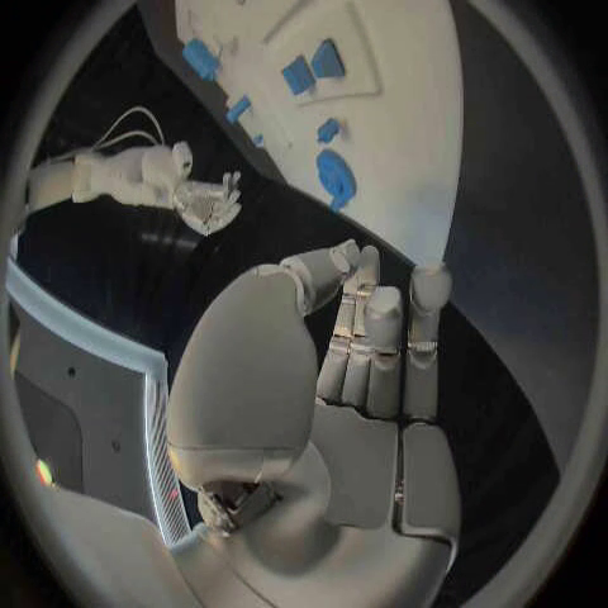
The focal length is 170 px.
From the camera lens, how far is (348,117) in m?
0.106

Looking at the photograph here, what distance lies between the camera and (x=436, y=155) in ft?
0.248

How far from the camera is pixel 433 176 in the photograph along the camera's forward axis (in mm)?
90

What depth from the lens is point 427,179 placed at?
3.80 inches

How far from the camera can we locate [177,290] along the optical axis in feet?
3.742

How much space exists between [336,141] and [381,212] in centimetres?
8.5

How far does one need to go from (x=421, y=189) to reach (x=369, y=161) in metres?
0.054

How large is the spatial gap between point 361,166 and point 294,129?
0.104 meters

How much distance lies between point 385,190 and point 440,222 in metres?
0.061

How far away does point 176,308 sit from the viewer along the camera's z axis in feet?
3.904

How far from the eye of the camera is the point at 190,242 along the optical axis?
103.3cm

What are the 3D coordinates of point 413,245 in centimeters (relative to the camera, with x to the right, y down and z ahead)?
(12.9, -5.4, 17.5)

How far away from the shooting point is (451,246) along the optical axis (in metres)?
0.119

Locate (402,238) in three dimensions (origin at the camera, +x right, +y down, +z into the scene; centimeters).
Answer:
(12.0, -6.3, 18.6)

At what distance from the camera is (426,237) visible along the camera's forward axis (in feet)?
0.474

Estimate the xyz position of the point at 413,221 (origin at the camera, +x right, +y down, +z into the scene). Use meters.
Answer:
(0.110, -0.066, 0.145)

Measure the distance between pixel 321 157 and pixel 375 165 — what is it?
7.6 centimetres

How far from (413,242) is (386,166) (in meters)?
0.083
